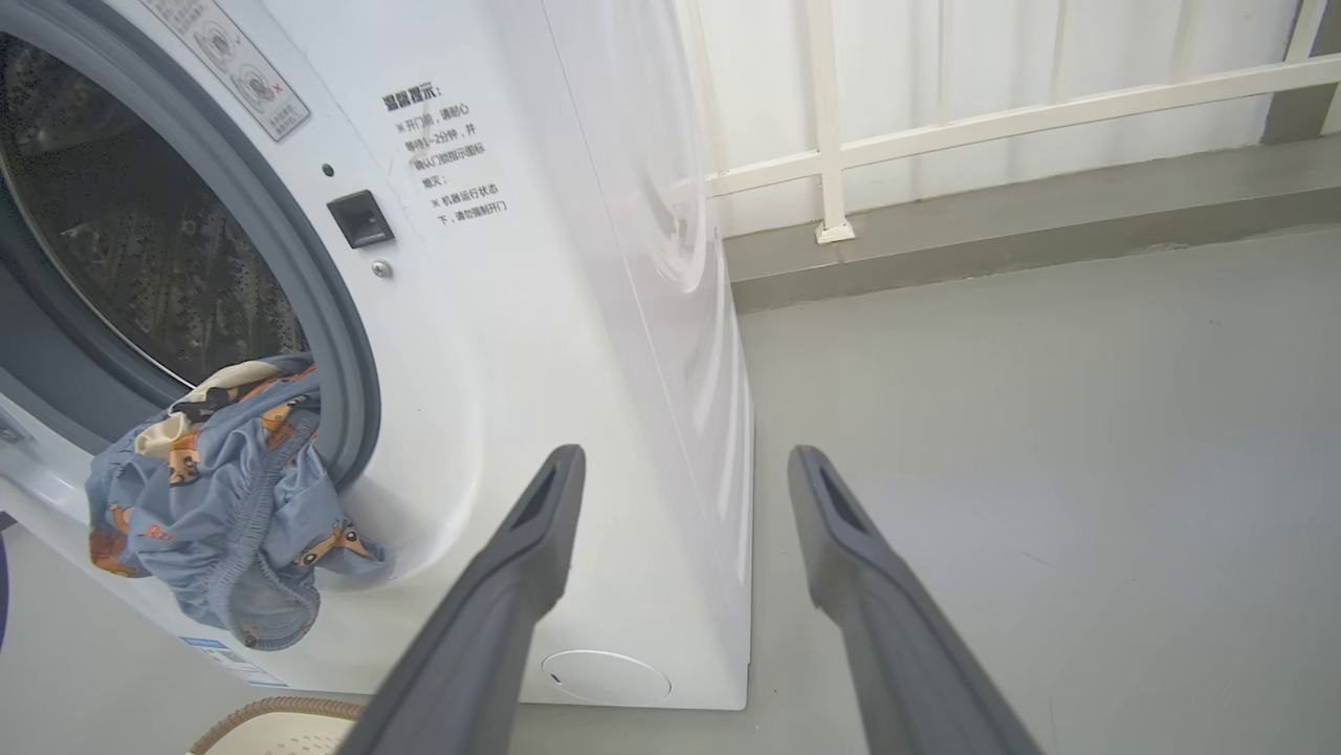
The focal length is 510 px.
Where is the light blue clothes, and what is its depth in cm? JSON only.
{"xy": [220, 503], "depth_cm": 27.8}
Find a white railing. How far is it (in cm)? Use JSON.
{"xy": [999, 124], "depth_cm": 82.3}
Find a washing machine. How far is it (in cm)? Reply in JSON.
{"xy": [587, 262], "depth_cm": 20.3}
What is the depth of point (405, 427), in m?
0.288
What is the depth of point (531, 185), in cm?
17.9
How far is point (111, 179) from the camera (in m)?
0.401
